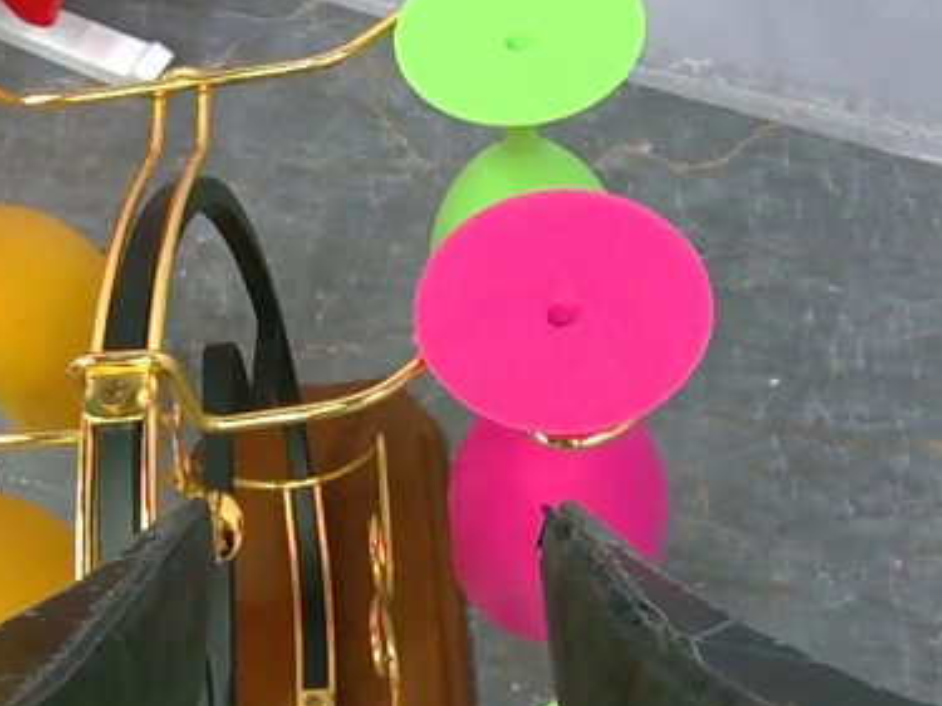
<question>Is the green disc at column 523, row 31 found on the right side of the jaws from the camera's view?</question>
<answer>yes</answer>
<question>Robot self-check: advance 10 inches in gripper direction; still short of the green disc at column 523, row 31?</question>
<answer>no</answer>
